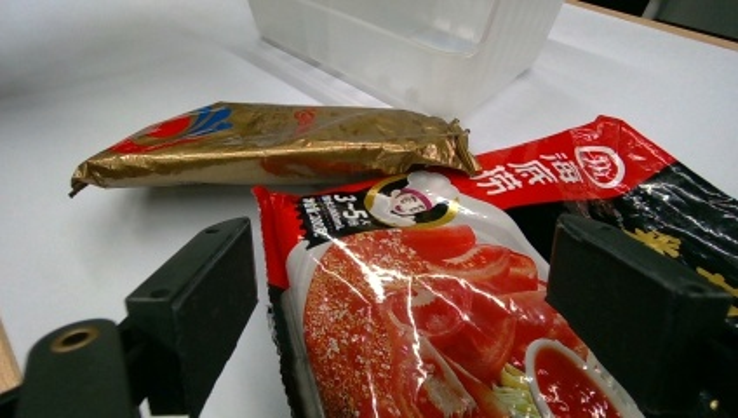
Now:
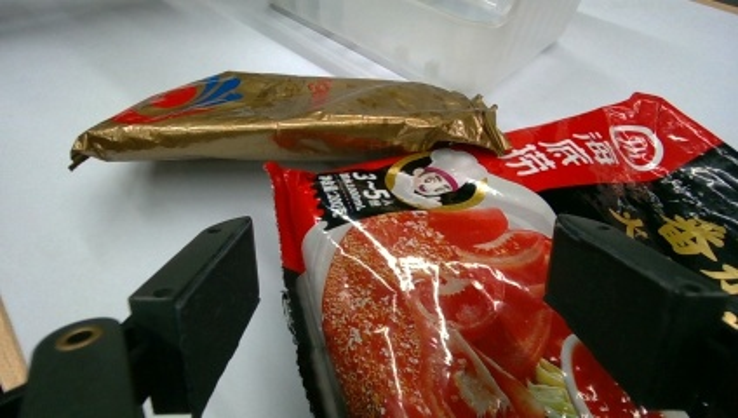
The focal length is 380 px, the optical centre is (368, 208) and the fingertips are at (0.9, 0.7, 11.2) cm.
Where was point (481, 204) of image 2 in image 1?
[452, 222]
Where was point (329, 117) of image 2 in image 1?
[313, 144]
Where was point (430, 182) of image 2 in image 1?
[406, 202]
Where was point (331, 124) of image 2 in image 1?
[314, 150]
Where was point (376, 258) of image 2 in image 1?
[353, 273]
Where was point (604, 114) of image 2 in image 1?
[571, 136]
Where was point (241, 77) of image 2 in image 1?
[231, 107]
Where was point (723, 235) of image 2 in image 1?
[678, 246]
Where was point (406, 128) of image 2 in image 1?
[383, 153]
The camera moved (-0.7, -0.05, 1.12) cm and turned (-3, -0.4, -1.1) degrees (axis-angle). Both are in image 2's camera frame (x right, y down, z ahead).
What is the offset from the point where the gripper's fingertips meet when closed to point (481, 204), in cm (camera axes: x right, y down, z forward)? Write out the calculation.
In image 1: (452, 222)
Lens distortion: small
Without the rotation = (452, 222) rotated by (3, 0.4, 1.1) degrees = (455, 204)
Disparity in x = 455 - 481 = -26 px
Pixels from centre = 455 - 368 = 87 px
Depth = (focal length × move right - pixels from centre × move ahead) / disparity = (380 × (-0.7) - 87 × 1.12) / (-26) = (-266 - 97.44) / (-26) = -363.44 / (-26) = 14.0 cm
Right of the camera = (x - centre x) × depth / focal length = (481 - 368) × 14.0 / 380 = 4.2 cm
Down from the camera = (y - centre y) × depth / focal length = (204 - 208) × 14.0 / 380 = -0.1 cm
From the fingertips = (right, down, depth) - fingertips = (4.2, -0.1, 14.0) - (0.9, 0.7, 11.2) = (3.3, -0.8, 2.8) cm
Would closing now pinch that exact spot? no
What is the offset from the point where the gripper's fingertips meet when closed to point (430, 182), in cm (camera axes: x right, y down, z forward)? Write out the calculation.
In image 1: (406, 202)
Lens distortion: small
Without the rotation = (406, 202) rotated by (3, 0.4, 1.1) degrees = (409, 183)
Disparity in x = 409 - 430 = -21 px
Pixels from centre = 409 - 368 = 41 px
Depth = (focal length × move right - pixels from centre × move ahead) / disparity = (380 × (-0.7) - 41 × 1.12) / (-21) = (-266 - 45.92) / (-21) = -311.92 / (-21) = 14.9 cm
Right of the camera = (x - centre x) × depth / focal length = (430 - 368) × 14.9 / 380 = 2.4 cm
Down from the camera = (y - centre y) × depth / focal length = (182 - 208) × 14.9 / 380 = -1.0 cm
From the fingertips = (right, down, depth) - fingertips = (2.4, -1.0, 14.9) - (0.9, 0.7, 11.2) = (1.5, -1.7, 3.7) cm
Would closing now pinch that exact spot? no
